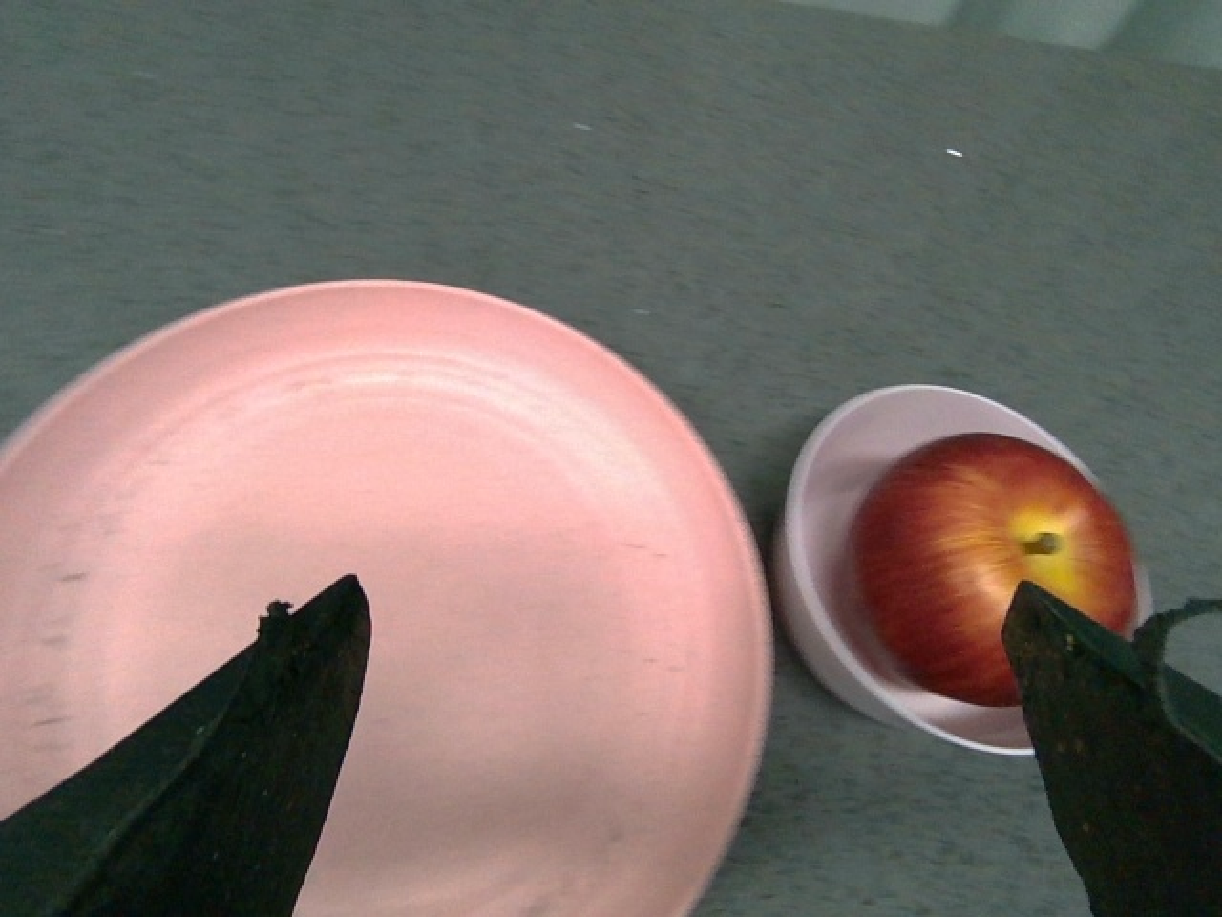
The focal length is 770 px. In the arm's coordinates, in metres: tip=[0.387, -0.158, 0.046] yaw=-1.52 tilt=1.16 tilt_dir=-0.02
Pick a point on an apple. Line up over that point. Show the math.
Apple: pixel (978, 514)
Spot straight below the gripper: (547, 825)
Offset right in the picture ~ 0.106 m
Offset up in the picture ~ 0.070 m
Picture right, in the arm's axes = (cos(yaw), sin(yaw)) = (cos(-1.52), sin(-1.52)) = (0.051, -0.999)
Picture up, in the arm's axes = (-sin(yaw), cos(yaw)) = (0.999, 0.051)
Move = offset right * picture right + offset up * picture up = 0.106 * (0.051, -0.999) + 0.070 * (0.999, 0.051) = (0.075, -0.102) m
Goal = tip + move = (0.387, -0.158) + (0.075, -0.102) = (0.462, -0.260) m
Length of the move = sqrt(0.075**2 + (-0.102)**2) = 0.127 m
Lined up already (within 0.02 m)? 0.127 >= 0.02, so no
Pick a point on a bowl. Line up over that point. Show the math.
Bowl: pixel (875, 428)
Spot straight below the gripper: (547, 825)
Offset right in the picture ~ 0.104 m
Offset up in the picture ~ 0.127 m
Picture right, in the arm's axes = (cos(yaw), sin(yaw)) = (cos(-1.52), sin(-1.52)) = (0.051, -0.999)
Picture up, in the arm's axes = (-sin(yaw), cos(yaw)) = (0.999, 0.051)
Move = offset right * picture right + offset up * picture up = 0.104 * (0.051, -0.999) + 0.127 * (0.999, 0.051) = (0.132, -0.097) m
Goal = tip + move = (0.387, -0.158) + (0.132, -0.097) = (0.519, -0.255) m
Length of the move = sqrt(0.132**2 + (-0.097)**2) = 0.164 m
Lined up already (within 0.02 m)? 0.164 >= 0.02, so no
